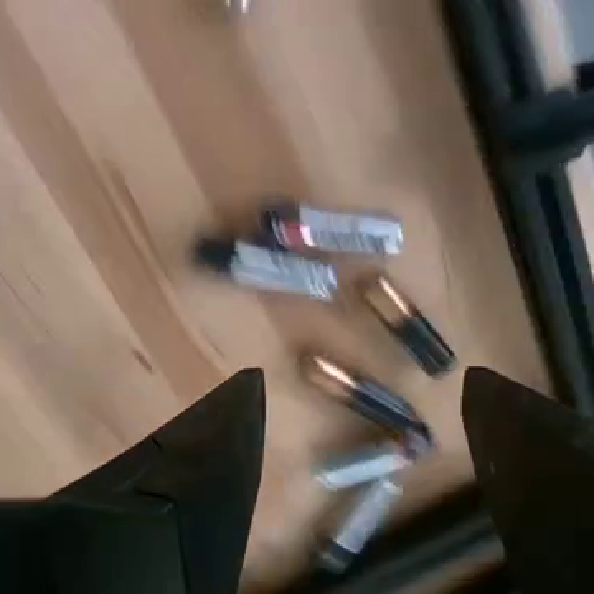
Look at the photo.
Before grasping, the arm should get the dark battery at (426, 345) into the image centre. Should the camera yaw right or left?
Answer:
right
If the camera wanted to lean toward the dark battery at (426, 345), which way would it lean, left or right?
Answer:
right
